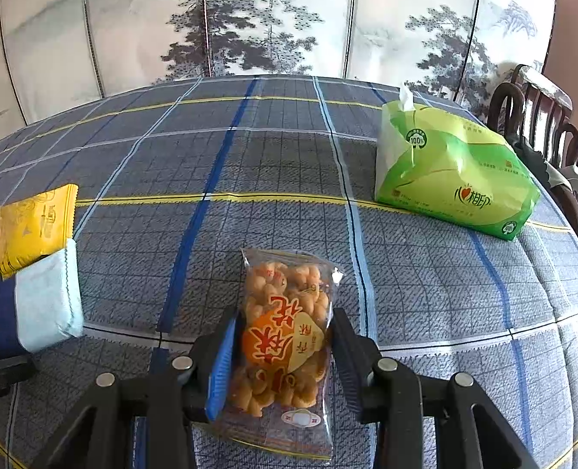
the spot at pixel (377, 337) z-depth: 11.8 cm.
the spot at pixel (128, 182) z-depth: 19.8 cm.
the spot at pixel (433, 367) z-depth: 10.6 cm.
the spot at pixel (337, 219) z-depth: 17.3 cm.
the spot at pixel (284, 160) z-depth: 21.8 cm.
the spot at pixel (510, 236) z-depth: 16.3 cm.
